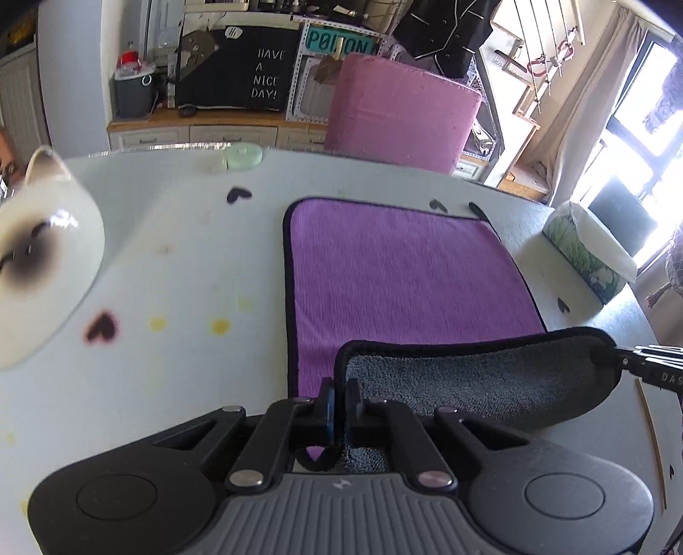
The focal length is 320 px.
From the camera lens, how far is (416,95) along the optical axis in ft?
4.00

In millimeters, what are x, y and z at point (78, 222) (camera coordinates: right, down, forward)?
(-208, -70, 182)

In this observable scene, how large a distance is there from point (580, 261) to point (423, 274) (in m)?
0.33

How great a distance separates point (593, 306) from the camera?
392 mm

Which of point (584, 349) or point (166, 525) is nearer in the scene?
point (166, 525)

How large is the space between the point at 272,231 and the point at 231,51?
151.7 cm

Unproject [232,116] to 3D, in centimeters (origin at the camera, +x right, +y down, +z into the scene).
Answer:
(-57.1, -102.9, 139.2)

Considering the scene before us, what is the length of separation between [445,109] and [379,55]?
433mm

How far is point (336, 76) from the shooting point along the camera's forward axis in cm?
122.3

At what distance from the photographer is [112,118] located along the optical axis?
117.7 centimetres

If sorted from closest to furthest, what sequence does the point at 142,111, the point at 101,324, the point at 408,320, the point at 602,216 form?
1. the point at 101,324
2. the point at 408,320
3. the point at 602,216
4. the point at 142,111

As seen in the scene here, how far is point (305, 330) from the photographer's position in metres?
0.24

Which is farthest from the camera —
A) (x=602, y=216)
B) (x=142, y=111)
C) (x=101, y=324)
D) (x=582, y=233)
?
(x=142, y=111)

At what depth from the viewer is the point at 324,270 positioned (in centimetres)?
28.1

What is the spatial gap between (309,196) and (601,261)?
1.469 feet

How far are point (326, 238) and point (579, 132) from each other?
2775 mm

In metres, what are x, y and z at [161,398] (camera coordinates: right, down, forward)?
(-0.122, 0.060, 0.187)

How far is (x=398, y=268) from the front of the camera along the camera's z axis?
306 mm

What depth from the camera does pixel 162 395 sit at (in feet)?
0.62

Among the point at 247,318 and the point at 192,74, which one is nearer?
the point at 247,318

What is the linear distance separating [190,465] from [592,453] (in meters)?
0.38

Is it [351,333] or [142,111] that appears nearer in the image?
[351,333]

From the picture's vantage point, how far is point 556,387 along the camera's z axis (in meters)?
0.21
